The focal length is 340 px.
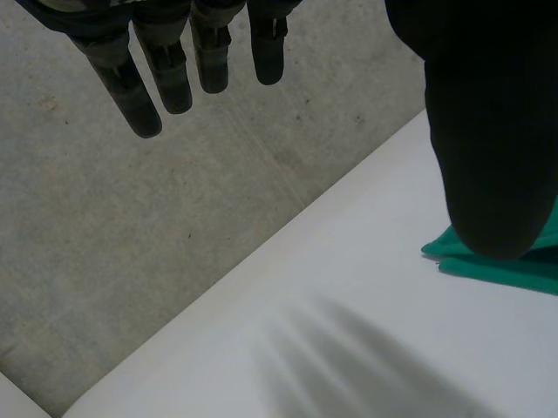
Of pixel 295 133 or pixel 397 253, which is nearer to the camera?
pixel 397 253

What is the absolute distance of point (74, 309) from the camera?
574 mm

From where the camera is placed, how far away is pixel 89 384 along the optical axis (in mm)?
584

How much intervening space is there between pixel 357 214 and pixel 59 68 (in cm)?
53.1

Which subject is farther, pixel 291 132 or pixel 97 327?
pixel 291 132

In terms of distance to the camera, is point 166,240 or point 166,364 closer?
point 166,364

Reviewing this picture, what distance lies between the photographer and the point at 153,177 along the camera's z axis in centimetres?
60.3

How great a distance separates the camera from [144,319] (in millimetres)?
608

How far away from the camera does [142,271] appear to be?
0.604 metres

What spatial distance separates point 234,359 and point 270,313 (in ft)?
0.228

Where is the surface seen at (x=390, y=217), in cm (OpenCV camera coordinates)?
(13.9, 0.7, 43.2)

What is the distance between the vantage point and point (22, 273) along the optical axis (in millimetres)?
549

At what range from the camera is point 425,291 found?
294 millimetres

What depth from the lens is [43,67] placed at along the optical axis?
0.546m

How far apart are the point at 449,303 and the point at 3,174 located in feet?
2.113

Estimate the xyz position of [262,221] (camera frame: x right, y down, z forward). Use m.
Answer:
(-0.033, 0.019, 0.668)

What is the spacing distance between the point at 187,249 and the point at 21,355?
31.0 cm
